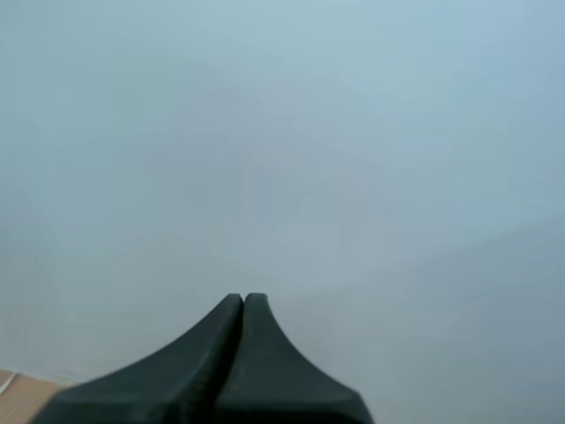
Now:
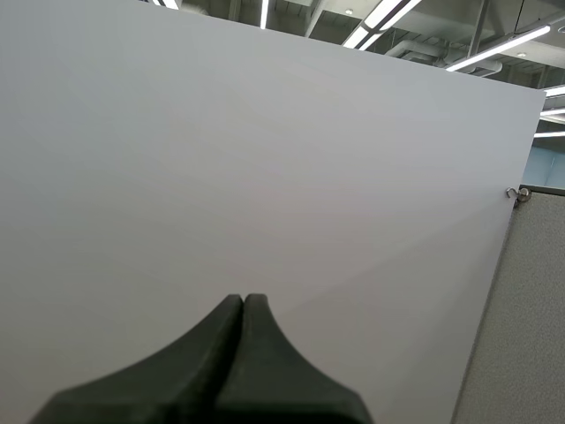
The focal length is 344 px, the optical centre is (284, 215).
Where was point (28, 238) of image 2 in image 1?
[45, 119]
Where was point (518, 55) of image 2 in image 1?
out of view
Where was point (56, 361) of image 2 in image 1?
[119, 285]
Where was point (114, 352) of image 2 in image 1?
[184, 284]
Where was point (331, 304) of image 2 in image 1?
[538, 254]
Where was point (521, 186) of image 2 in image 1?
out of view
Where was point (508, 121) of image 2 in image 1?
out of view
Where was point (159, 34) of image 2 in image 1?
out of view
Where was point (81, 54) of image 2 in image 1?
out of view
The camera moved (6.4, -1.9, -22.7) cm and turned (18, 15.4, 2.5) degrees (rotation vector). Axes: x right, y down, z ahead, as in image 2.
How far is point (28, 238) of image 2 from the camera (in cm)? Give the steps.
Same point in image 1: (45, 119)
Lens distortion: small
With the camera's turn undone = (45, 119) rotated by (-18, -15.4, -2.5) degrees = (-117, 235)
Parallax in x = -117 - 28 = -145 px
Pixels from centre = -117 - 284 = -401 px
Depth = (focal length × move right - pixels from centre × move ahead) / parallax = (344 × 6.4 - (-401) × (-22.7)) / (-145) = (2201.6 - 9102.7) / (-145) = -6901.1 / (-145) = 47.6 cm
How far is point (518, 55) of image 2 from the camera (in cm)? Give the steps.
Same point in image 1: out of view, so can't triangulate
Depth ≈ 329.9 cm
